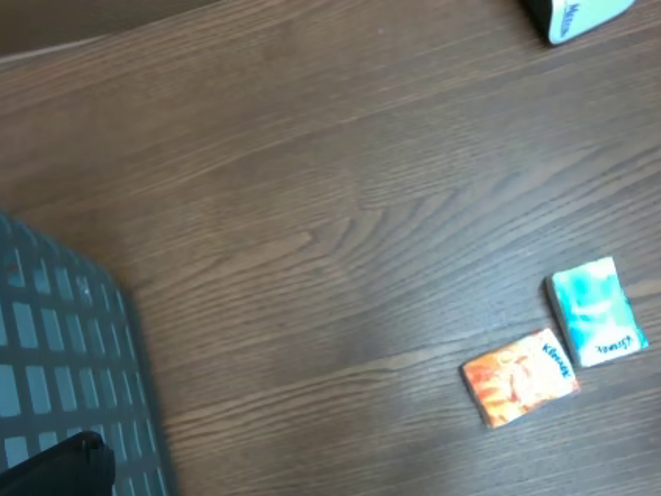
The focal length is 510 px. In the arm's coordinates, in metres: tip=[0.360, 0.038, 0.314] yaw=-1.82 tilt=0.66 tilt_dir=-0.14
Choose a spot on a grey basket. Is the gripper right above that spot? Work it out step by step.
Grey basket: pixel (13, 359)
Going straight down, the gripper lands at: (412, 401)
Offset right in the picture ≈ -0.198 m
Offset up in the picture ≈ 0.025 m
Picture right, in the arm's axes = (cos(yaw), sin(yaw)) = (cos(-1.82), sin(-1.82)) = (-0.247, -0.969)
Picture up, in the arm's axes = (-sin(yaw), cos(yaw)) = (0.969, -0.247)
Move = offset right · picture right + offset up · picture up = -0.198 · (-0.247, -0.969) + 0.025 · (0.969, -0.247) = (0.073, 0.186) m
New position = tip + move = (0.360, 0.038) + (0.073, 0.186) = (0.433, 0.224) m
Length of the move = √(0.073² + 0.186²) = 0.200 m
Lined up (within 0.02 m)? 0.200 ≥ 0.02, so no
